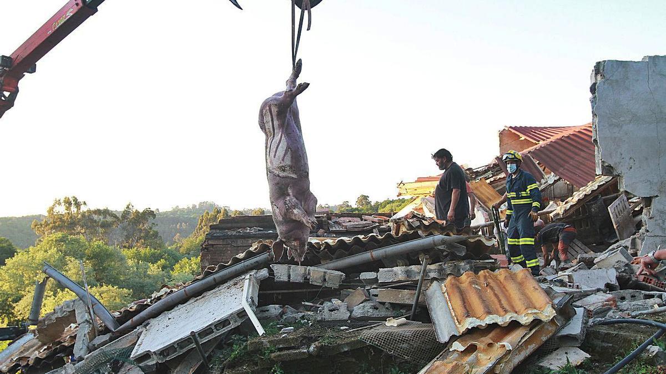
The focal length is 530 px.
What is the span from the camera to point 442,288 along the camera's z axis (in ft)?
18.4

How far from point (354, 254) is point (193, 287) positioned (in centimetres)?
222

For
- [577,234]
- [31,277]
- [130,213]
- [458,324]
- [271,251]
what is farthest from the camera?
[130,213]

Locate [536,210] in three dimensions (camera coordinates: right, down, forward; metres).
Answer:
(2.76, 0.32, 7.14)

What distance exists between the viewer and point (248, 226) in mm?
13961

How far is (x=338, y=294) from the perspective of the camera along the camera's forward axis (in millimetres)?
6910

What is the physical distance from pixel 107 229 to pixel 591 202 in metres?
51.3

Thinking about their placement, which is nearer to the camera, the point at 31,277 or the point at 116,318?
the point at 116,318

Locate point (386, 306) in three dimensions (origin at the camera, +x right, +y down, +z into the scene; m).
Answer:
(0.62, 1.39, 6.15)

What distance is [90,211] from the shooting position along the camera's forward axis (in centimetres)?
5409

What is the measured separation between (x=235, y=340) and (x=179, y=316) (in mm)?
1206

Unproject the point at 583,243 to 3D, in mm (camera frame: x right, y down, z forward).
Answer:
(5547, 1256, 11727)

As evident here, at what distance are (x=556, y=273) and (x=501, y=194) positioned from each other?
18.3ft

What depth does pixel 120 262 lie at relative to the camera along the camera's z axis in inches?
1137

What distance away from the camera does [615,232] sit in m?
11.9

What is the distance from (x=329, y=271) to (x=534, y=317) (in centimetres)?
274

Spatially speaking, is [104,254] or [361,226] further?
[104,254]

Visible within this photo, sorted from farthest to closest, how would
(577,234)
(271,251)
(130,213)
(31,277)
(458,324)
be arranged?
(130,213)
(31,277)
(577,234)
(271,251)
(458,324)

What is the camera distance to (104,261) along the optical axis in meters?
28.5

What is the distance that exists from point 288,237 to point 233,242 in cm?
707

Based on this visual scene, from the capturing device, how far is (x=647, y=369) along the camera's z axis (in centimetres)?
397

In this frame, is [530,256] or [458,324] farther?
[530,256]

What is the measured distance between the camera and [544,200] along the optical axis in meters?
13.2
